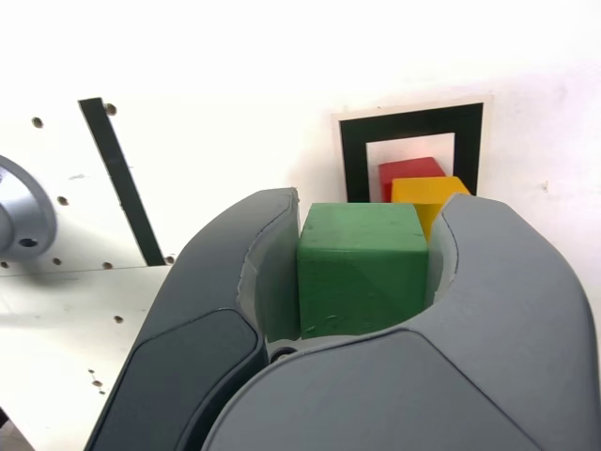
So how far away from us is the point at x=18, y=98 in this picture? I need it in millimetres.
276 millimetres
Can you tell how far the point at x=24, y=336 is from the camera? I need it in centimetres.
40.5 centimetres
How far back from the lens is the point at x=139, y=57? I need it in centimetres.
25.4 centimetres
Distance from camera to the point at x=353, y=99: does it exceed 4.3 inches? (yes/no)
yes
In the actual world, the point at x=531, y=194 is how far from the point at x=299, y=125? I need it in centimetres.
18.1 centimetres
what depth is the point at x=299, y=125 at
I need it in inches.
10.4 inches
